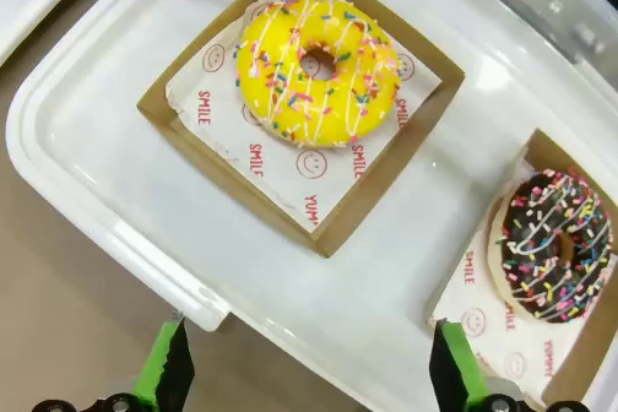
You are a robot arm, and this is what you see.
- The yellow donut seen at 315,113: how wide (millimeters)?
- about 89 millimetres
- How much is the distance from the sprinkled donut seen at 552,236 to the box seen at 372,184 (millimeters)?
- about 116 millimetres
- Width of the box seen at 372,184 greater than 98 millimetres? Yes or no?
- yes
